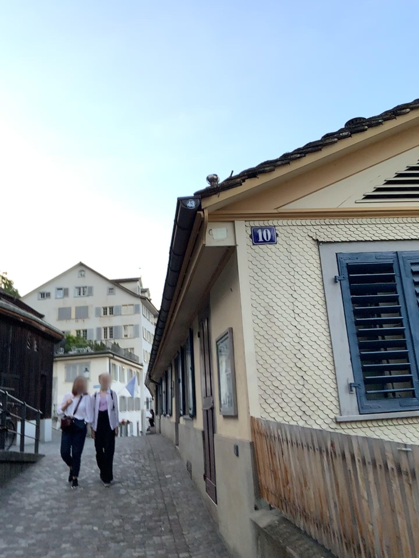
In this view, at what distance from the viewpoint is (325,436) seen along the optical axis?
6.91ft

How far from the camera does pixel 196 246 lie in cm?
418

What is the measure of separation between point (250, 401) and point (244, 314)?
2.14 ft

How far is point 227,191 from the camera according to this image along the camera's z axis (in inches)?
147

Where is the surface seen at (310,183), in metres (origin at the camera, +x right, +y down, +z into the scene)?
(0.87, -0.78, 4.02)

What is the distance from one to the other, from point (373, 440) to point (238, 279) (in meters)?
2.07

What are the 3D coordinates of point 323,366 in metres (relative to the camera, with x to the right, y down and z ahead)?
(0.88, 0.71, 3.57)

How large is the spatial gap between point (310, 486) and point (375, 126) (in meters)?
2.97

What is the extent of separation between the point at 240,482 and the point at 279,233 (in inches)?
77.0

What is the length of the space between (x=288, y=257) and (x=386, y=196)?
104 cm

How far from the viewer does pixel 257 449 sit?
10.6 ft

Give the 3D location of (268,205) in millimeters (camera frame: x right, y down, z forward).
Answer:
(505, -576, 3934)

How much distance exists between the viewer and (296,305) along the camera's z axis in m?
3.70

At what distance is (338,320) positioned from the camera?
12.0 feet

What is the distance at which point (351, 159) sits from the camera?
13.5 ft

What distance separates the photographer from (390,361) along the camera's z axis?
373 centimetres

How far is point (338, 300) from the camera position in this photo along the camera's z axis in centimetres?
371
